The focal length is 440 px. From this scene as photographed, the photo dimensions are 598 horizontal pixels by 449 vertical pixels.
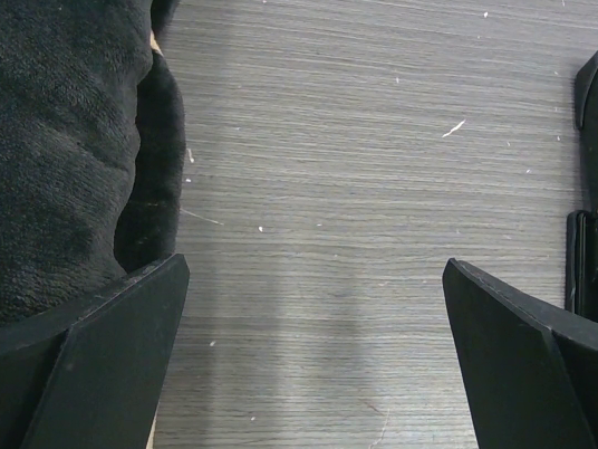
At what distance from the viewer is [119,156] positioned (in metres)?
0.190

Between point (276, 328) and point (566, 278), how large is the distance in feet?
0.633

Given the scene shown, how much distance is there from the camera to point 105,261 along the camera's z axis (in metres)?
0.167

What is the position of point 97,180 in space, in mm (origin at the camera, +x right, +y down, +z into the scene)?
(-76, -17, 168)

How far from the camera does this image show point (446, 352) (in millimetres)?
257

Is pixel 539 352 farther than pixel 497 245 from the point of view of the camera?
No

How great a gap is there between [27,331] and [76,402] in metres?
0.016

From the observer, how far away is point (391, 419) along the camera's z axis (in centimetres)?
24.1

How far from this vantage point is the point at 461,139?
310 millimetres

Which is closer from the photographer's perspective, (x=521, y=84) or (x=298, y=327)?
(x=298, y=327)

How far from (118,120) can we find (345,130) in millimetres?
160

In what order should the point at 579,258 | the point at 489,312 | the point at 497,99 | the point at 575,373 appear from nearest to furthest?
1. the point at 575,373
2. the point at 489,312
3. the point at 579,258
4. the point at 497,99

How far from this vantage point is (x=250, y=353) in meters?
0.247

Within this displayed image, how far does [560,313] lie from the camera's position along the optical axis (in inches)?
3.70

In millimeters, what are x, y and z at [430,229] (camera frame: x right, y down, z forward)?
(86, 3, 283)

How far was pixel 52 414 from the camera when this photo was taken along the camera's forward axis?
0.255 ft

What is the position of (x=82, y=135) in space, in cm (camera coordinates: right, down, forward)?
(-8.0, -3.3, 16.3)

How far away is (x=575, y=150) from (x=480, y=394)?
27.7 cm

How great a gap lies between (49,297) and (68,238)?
0.022 m

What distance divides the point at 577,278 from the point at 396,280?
12.0cm

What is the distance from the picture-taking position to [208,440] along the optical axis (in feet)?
0.755

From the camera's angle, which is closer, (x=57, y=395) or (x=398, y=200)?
(x=57, y=395)

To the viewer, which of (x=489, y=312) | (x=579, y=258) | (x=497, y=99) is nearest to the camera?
(x=489, y=312)
